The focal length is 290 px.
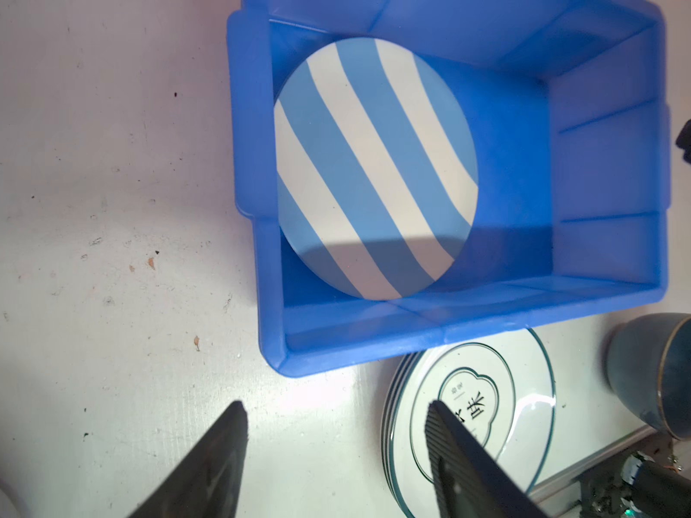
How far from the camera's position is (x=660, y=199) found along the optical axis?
0.267 m

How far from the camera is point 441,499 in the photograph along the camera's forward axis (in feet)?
0.282

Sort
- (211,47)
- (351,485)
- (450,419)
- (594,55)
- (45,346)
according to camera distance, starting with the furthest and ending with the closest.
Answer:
(594,55) > (351,485) > (211,47) > (45,346) > (450,419)

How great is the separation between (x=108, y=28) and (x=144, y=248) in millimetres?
140

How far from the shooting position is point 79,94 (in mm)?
184

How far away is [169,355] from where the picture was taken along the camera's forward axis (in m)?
0.208

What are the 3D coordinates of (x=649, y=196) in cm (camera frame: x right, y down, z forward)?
(27.7, -5.4, 27.2)

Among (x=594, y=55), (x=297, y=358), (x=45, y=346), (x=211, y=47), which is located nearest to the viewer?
(x=297, y=358)

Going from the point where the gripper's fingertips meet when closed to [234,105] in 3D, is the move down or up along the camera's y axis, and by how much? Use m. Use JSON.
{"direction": "up", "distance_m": 0.115}

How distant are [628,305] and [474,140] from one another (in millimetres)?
191

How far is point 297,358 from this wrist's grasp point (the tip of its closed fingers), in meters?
0.055

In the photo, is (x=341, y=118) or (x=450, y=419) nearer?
(x=450, y=419)

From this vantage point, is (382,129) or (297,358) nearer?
(297,358)

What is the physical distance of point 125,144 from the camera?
19.4 centimetres

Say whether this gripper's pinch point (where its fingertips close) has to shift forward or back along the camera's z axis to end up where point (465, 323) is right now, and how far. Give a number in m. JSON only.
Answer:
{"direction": "forward", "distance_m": 0.090}

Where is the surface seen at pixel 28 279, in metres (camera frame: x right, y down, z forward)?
(-0.201, 0.012, 0.177)

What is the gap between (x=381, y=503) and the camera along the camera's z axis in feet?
0.917

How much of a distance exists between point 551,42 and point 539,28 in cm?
2.9

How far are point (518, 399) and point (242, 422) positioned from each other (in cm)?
33.4

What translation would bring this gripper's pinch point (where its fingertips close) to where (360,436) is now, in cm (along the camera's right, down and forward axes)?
(1.7, 10.2, 17.4)

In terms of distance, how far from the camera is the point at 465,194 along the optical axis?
277 millimetres

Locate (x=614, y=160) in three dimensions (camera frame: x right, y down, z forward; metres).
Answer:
(0.264, -0.091, 0.293)

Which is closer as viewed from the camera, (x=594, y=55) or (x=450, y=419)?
(x=450, y=419)

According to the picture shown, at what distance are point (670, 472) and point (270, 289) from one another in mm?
558

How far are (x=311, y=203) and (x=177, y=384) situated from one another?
16.1 cm

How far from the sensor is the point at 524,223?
33.3 centimetres

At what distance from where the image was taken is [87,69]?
0.185m
